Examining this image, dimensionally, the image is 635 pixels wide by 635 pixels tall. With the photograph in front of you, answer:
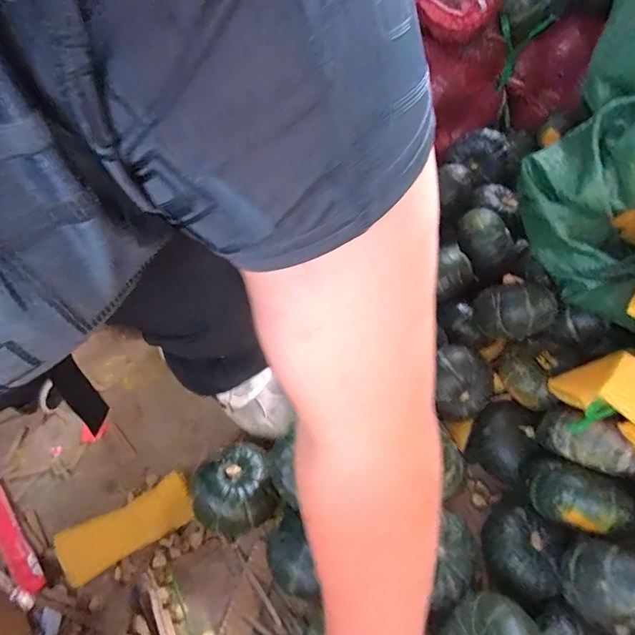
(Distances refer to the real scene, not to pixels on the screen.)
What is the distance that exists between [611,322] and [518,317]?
109 mm

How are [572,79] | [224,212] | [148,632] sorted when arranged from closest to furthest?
[224,212] < [148,632] < [572,79]

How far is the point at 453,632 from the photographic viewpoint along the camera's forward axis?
1.397ft

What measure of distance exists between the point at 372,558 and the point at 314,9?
0.811ft

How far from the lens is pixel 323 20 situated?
0.121 m

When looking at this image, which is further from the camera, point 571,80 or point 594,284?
point 571,80

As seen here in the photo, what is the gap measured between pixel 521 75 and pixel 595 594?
2.722 feet

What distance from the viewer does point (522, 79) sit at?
82.8 centimetres

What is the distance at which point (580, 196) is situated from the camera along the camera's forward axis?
0.469 m

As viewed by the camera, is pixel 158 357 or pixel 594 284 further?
pixel 158 357

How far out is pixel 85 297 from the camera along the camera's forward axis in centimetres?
17.2

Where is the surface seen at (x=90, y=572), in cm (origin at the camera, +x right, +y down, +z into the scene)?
(-24.7, 27.7, 48.7)

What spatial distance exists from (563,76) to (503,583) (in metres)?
0.783

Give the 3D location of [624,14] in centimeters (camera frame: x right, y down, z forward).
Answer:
(34.6, -34.2, 50.5)

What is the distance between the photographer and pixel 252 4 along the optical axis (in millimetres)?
112

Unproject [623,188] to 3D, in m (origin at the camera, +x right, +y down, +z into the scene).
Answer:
(0.309, -0.131, 0.453)

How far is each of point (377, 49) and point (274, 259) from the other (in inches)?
3.04

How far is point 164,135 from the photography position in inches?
5.07

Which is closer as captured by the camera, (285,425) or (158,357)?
(285,425)

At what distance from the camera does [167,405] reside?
618 millimetres

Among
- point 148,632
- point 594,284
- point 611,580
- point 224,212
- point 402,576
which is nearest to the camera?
point 224,212

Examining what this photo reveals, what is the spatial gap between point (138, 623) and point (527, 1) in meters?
1.037

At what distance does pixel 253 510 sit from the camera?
1.589 feet
